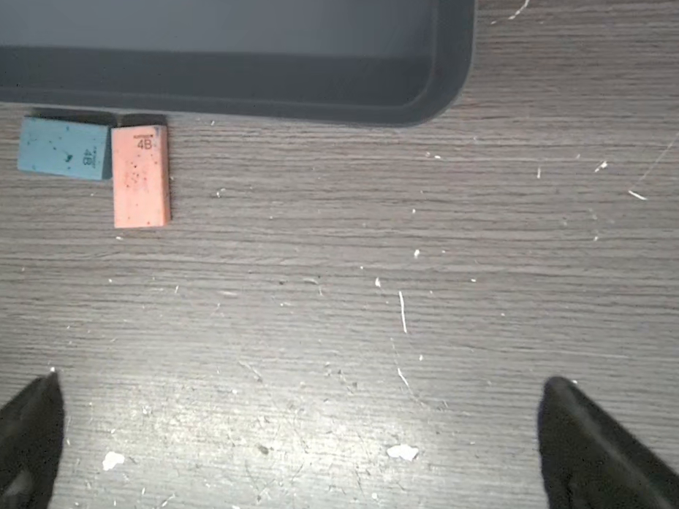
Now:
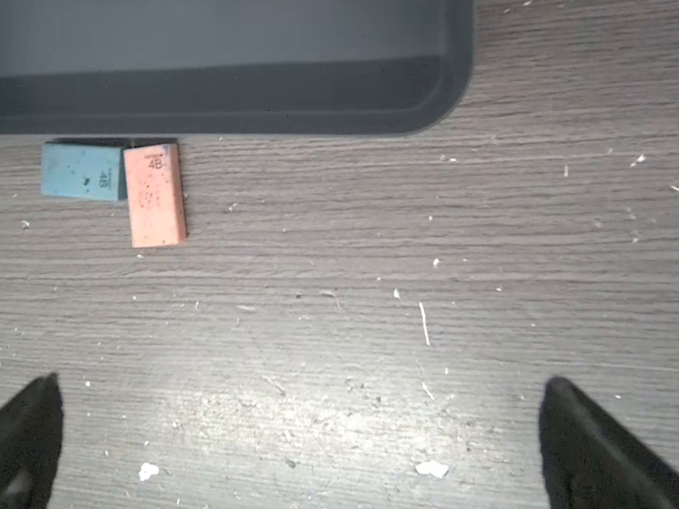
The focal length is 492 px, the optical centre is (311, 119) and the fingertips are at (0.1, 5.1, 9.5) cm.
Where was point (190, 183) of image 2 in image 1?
[178, 166]
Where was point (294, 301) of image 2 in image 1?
[277, 287]
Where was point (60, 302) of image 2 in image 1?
[27, 283]
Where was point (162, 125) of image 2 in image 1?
[152, 105]
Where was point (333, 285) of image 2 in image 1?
[317, 272]
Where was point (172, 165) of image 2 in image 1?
[161, 147]
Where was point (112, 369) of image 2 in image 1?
[80, 354]
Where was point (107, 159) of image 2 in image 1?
[93, 137]
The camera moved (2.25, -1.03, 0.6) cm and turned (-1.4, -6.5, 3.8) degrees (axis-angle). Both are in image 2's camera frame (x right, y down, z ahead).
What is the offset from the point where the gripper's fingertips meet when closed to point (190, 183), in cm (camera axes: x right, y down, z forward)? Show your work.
Same point in image 1: (178, 166)
Lens distortion: small
Corrected for the turn = (178, 166) rotated by (1.4, 6.5, -3.8) degrees = (239, 160)
Disparity in x = 239 - 190 = 49 px
Pixels from centre = 239 - 311 = -72 px
Depth = (focal length * move right - pixels from centre * move ahead) / disparity = (492 * 2.25 - (-72) * 0.6) / 49 = (1107 - (-43.2)) / 49 = 1150.2 / 49 = 23.5 cm
Right of the camera: about -5.8 cm
Down from the camera: about 2.8 cm
From the fingertips = (right, down, depth) - fingertips = (-5.8, 2.8, 23.5) - (0.1, 5.1, 9.5) = (-5.9, -2.3, 14.0) cm
Would closing now pinch that exact spot? no
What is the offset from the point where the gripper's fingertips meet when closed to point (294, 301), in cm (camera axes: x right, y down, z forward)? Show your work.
Same point in image 1: (277, 287)
Lens distortion: small
Corrected for the turn = (277, 287) rotated by (1.4, 6.5, -3.8) degrees = (344, 274)
Disparity in x = 344 - 294 = 50 px
Pixels from centre = 344 - 311 = 33 px
Depth = (focal length * move right - pixels from centre * move ahead) / disparity = (492 * 2.25 - 33 * 0.6) / 50 = (1107 - 19.8) / 50 = 1087.2 / 50 = 21.7 cm
Right of the camera: about -0.7 cm
Down from the camera: about 7.5 cm
From the fingertips = (right, down, depth) - fingertips = (-0.7, 7.5, 21.7) - (0.1, 5.1, 9.5) = (-0.8, 2.4, 12.2) cm
Would closing now pinch that exact spot? no
